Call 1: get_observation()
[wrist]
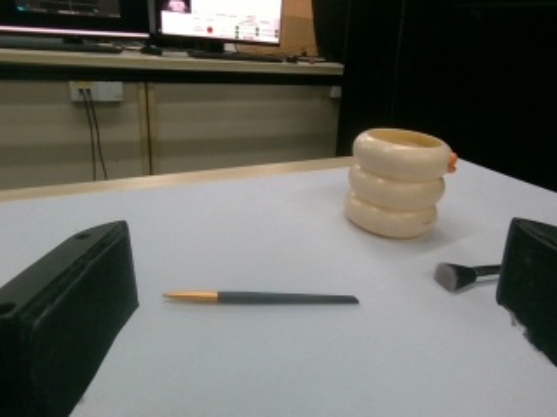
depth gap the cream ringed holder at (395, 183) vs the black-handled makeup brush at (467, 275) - 53 mm
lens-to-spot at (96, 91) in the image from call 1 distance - 1348 mm
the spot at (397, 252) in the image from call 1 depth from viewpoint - 374 mm
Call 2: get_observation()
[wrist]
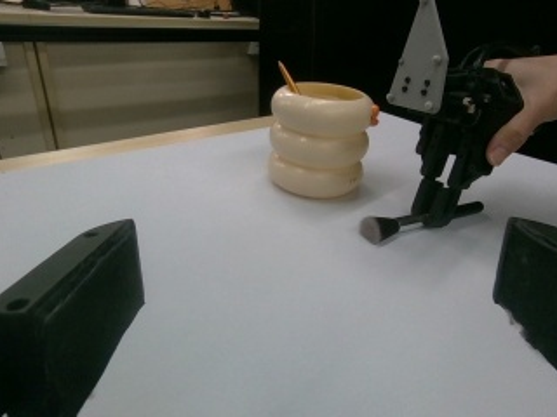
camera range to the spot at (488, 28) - 936 mm
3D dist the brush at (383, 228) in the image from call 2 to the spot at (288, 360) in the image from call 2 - 149 mm
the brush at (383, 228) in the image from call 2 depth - 314 mm
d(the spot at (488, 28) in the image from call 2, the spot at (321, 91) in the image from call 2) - 781 mm
